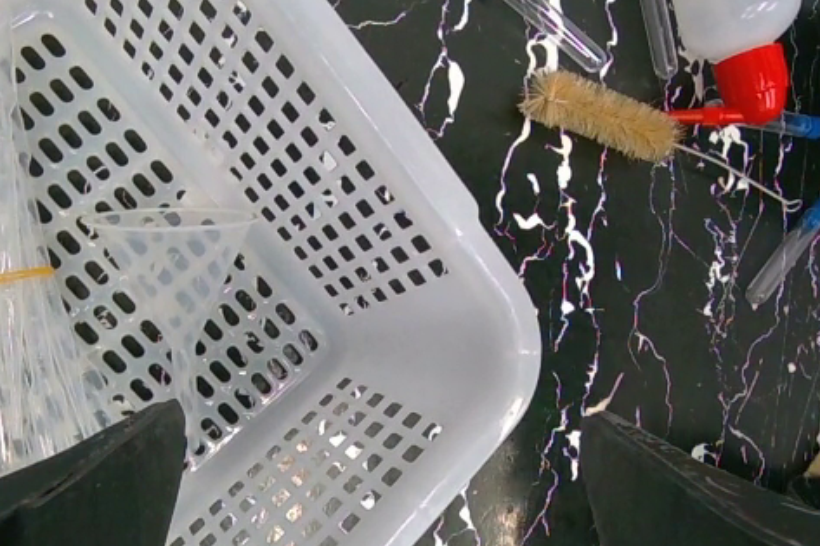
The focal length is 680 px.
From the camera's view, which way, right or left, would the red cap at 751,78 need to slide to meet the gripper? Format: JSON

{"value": "left"}

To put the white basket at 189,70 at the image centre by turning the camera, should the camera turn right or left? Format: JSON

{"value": "left"}

